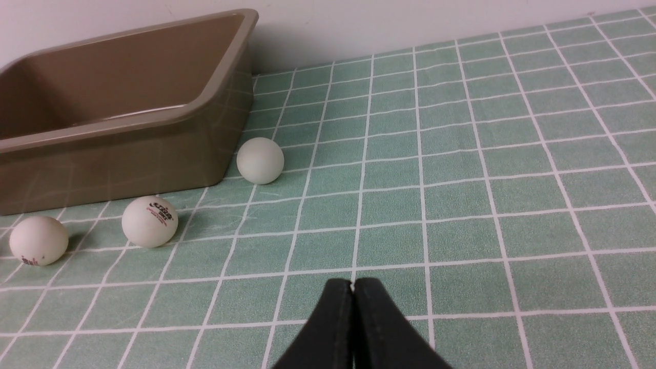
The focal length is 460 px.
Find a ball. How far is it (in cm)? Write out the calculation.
Position in the image: (260, 158)
Endpoints: (243, 144), (277, 177)
Apparent size = √((277 − 243)² + (177 − 144)²) = 47 px
Real size ≈ 3.9 cm
Depth = focal length × real size / apparent size = 460 × 3.9 / 47 = 38.2 cm
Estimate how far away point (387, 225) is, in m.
0.329
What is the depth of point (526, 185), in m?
0.328
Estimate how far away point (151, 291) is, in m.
0.330
